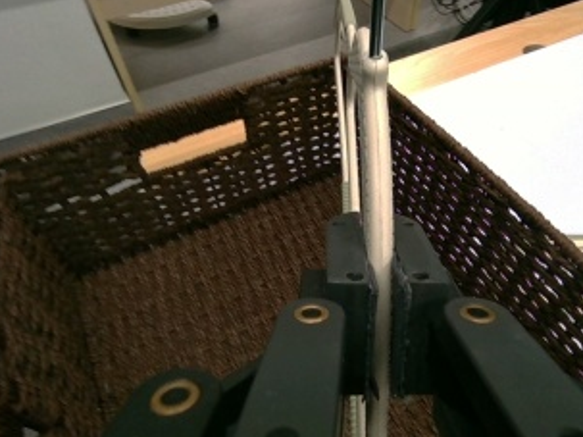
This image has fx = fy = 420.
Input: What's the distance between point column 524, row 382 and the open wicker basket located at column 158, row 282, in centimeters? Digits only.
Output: 31.3
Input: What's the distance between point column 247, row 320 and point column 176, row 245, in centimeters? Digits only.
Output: 9.4
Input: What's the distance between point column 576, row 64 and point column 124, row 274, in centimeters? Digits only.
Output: 57.6
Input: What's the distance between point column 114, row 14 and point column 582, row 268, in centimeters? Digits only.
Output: 139.0
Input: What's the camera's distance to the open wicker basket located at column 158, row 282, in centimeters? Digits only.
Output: 33.5
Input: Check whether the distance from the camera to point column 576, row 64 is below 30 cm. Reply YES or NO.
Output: NO
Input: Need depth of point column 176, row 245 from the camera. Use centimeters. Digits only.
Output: 35.5
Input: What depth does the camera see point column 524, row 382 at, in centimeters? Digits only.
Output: 5.4
